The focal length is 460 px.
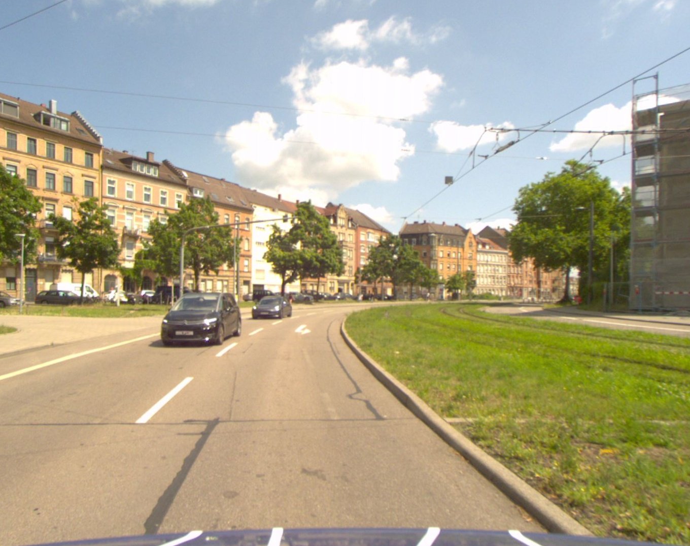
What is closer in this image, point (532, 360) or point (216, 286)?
point (532, 360)

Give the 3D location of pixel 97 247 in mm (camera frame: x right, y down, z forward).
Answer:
(-19410, -2013, 33605)

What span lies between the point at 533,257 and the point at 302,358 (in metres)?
53.1

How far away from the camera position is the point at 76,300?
33.8 m

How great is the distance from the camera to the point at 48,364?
10.2 meters

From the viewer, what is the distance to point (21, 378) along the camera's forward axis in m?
8.56

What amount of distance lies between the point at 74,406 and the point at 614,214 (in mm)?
65065

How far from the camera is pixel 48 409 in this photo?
20.6ft

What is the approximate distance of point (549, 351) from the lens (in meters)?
13.2

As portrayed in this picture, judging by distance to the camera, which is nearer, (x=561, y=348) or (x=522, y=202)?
(x=561, y=348)

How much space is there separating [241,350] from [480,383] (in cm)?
749

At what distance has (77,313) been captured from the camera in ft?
87.8

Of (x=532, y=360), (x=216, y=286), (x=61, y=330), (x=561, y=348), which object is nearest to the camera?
(x=532, y=360)

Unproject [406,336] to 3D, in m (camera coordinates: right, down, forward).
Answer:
(1.94, 2.22, 16.38)

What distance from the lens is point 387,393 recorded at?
7.62 meters

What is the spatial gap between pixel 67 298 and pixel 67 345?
2588cm

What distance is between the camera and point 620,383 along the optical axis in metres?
7.59

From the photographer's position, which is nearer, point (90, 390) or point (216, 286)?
point (90, 390)

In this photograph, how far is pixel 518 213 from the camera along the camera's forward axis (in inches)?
2448

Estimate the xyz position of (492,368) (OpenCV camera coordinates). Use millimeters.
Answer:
(2817, 1921, 9626)

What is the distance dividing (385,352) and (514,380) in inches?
162

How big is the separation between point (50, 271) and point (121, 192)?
13.0 meters

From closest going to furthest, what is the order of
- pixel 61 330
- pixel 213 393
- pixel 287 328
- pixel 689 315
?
pixel 213 393, pixel 61 330, pixel 287 328, pixel 689 315
